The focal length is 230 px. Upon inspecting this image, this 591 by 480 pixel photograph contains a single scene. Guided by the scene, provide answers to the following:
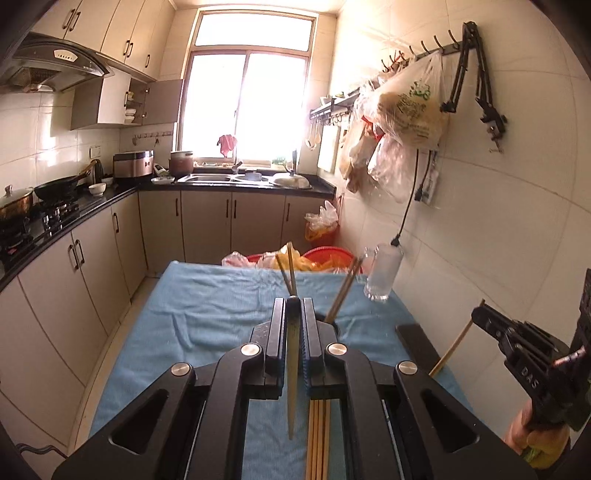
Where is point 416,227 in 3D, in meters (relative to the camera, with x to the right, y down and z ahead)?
(0.443, -0.066, 0.734)

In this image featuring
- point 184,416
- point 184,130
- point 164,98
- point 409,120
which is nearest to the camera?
point 184,416

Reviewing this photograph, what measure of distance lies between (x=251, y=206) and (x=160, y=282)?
1062 millimetres

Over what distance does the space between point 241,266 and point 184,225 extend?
779mm

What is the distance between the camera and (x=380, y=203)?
984 mm

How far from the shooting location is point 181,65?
4.555ft

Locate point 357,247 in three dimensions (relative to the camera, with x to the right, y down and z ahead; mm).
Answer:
(346, 9, 1218)

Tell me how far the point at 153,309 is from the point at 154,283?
4.546ft

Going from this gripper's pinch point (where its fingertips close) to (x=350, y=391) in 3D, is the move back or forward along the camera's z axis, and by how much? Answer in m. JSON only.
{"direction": "back", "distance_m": 0.072}

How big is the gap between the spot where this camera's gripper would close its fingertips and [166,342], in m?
0.39

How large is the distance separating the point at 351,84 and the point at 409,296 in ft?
3.48

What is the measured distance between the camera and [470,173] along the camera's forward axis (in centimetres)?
47.4

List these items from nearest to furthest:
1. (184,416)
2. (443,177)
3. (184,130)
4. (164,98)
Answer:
(184,416) → (443,177) → (164,98) → (184,130)

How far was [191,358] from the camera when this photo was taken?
363 millimetres

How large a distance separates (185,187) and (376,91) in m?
1.31

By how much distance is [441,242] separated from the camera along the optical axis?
608mm

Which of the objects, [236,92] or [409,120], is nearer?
[409,120]

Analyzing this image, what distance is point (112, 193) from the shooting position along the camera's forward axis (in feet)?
3.62

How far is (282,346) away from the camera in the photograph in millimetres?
83

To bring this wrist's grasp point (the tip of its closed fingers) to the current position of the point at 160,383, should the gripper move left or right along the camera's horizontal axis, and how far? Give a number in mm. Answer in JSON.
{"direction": "left", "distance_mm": 45}

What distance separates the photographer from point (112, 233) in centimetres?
105.7

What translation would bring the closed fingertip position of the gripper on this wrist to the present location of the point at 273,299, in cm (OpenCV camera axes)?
(-5.2, 10.3, 44.6)

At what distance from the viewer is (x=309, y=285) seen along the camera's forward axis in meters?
0.66

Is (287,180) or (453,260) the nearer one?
(453,260)

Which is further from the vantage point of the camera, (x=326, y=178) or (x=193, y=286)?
(x=326, y=178)

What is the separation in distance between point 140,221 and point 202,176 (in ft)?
2.01

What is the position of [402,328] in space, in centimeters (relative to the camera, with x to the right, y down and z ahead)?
(27.8, 21.1, 51.0)
